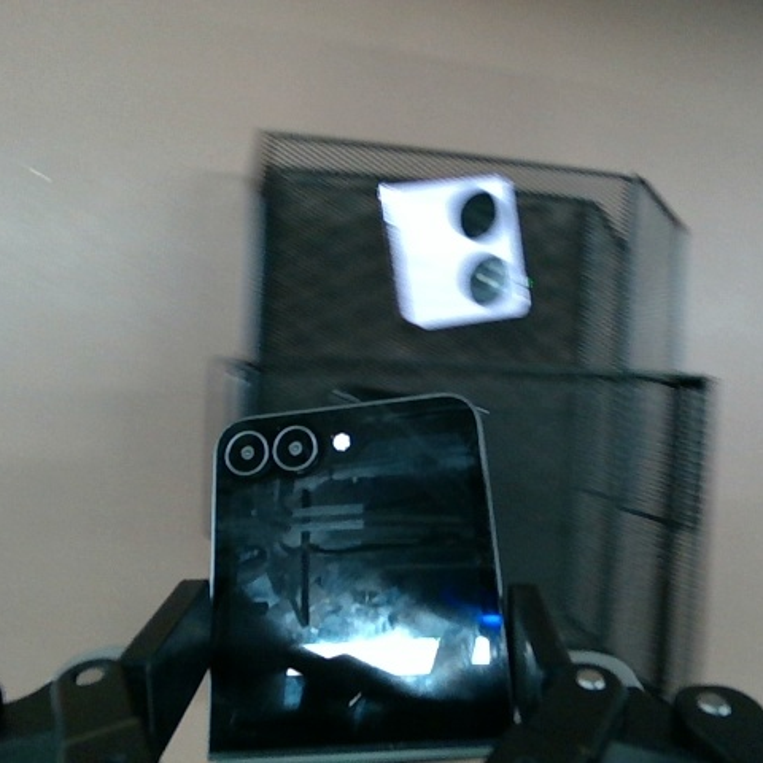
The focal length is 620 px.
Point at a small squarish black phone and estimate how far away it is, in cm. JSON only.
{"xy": [353, 557], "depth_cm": 15.3}
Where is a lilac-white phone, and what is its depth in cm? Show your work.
Location: (452, 251)
Edges: (443, 179), (466, 324)
Apparent size = sqrt((466 - 443)^2 + (324 - 179)^2) = 147 px
Physical size: about 8.7 cm
Distance = focal length * physical size / apparent size = 620 * 8.7 / 147 = 36.7 cm
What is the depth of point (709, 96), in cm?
49.4
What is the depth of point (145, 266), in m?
0.416
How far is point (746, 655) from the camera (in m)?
0.516
